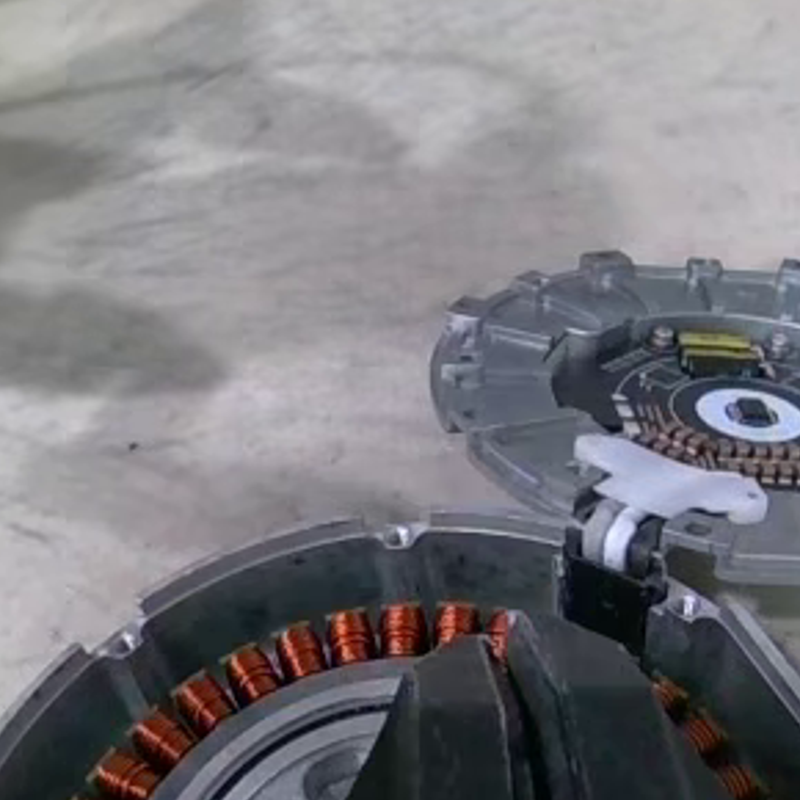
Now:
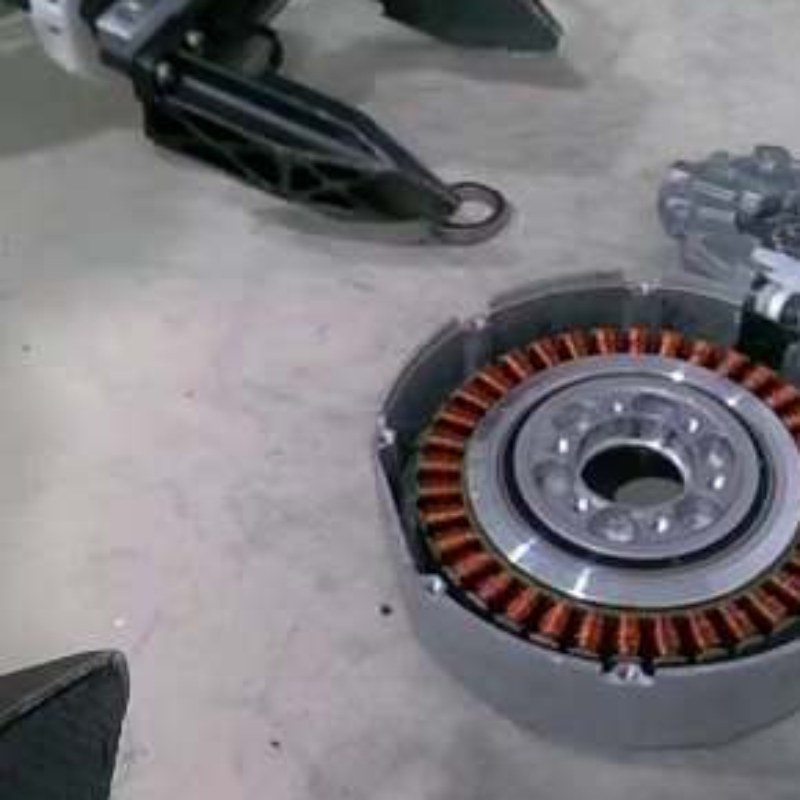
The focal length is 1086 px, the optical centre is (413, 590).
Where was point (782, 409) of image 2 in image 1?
hidden
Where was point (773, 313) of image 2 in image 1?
[614, 558]
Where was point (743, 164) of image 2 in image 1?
[564, 285]
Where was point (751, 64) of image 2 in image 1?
[578, 136]
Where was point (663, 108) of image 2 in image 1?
[466, 211]
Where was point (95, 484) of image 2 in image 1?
out of view
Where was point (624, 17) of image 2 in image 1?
[409, 95]
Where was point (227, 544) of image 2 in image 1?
out of view
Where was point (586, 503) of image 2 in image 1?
out of view
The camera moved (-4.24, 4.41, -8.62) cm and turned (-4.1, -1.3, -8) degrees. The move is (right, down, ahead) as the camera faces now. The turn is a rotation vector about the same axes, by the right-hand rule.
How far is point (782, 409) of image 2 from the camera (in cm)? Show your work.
Same point in image 1: hidden, so can't triangulate
Depth by eye ≈ 20.0 cm
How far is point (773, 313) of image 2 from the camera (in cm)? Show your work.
Same point in image 1: (614, 558)
Lens distortion: small
With the camera's turn undone = (614, 558) rotated by (4.1, 1.3, 8) degrees = (648, 510)
Parallax in y = 510 - 313 = 197 px
Pixels from centre = 510 - 590 = -80 px
Depth = (focal length · move down - pixels from centre · move ahead) / parallax = (1086 · 4.41 - (-80) · (-8.62)) / 197 = (4789.26 - 689.6) / 197 = 4099.66 / 197 = 20.8 cm
